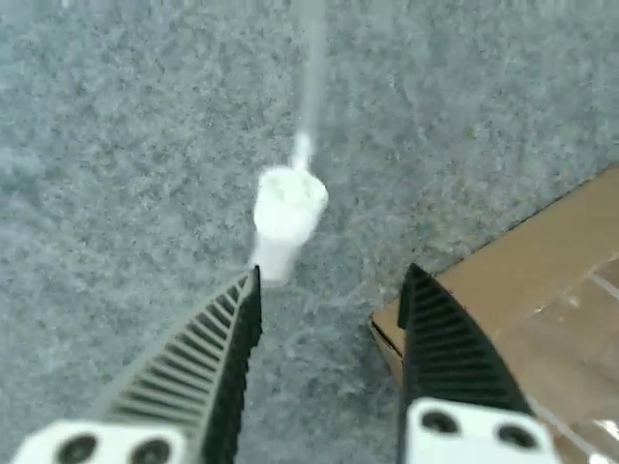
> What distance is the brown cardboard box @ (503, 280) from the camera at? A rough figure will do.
0.18 metres
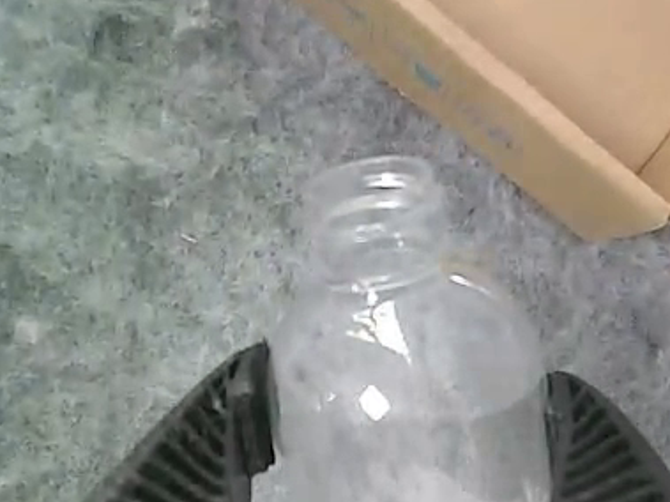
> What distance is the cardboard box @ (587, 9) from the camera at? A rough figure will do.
0.23 metres
